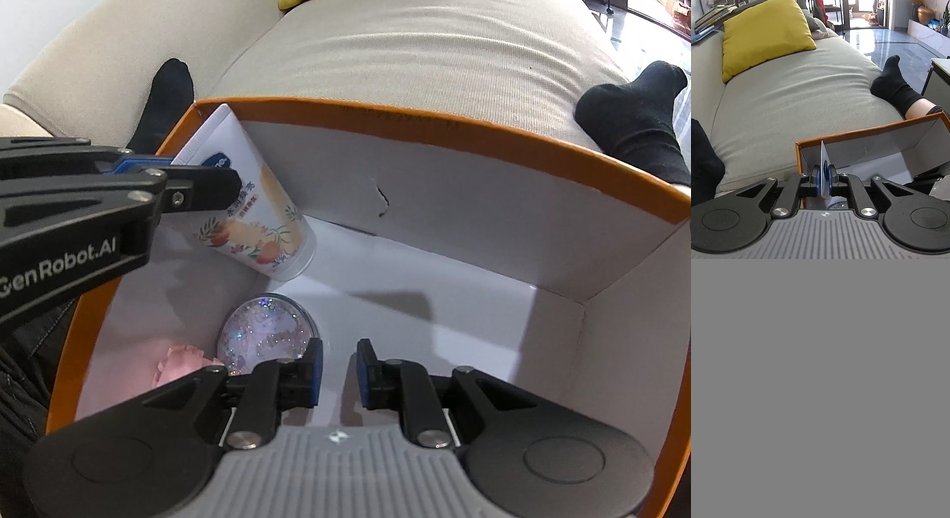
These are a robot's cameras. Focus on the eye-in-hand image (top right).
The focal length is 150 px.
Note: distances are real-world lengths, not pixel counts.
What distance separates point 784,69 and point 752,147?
31.3cm

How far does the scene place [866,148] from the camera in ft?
0.624

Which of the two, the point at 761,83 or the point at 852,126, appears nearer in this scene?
the point at 852,126

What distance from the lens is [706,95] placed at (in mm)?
409

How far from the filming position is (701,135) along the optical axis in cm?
30.3

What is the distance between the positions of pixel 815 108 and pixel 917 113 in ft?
0.770

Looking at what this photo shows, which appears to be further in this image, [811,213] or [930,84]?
[930,84]

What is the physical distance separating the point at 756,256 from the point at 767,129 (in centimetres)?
30.9

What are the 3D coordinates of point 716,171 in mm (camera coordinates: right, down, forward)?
(-228, 87, 260)

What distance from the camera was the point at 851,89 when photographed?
383 millimetres

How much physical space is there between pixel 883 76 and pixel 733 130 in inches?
16.90

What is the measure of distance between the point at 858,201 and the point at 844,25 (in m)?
2.548

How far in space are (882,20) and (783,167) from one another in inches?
123.83

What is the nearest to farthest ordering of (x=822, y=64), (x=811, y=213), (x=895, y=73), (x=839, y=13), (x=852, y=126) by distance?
(x=811, y=213)
(x=852, y=126)
(x=895, y=73)
(x=822, y=64)
(x=839, y=13)

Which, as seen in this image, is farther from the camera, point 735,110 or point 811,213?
point 735,110

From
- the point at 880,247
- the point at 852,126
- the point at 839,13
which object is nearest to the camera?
the point at 880,247

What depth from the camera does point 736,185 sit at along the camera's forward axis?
0.254 meters

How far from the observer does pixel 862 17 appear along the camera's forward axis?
8.117ft

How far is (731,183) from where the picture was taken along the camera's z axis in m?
0.258

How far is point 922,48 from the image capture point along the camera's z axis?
159.3cm

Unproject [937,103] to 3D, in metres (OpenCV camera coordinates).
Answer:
(0.581, -0.140, 0.579)

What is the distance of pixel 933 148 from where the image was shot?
0.202 m

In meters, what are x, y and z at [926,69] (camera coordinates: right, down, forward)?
(1.150, -0.676, 1.244)
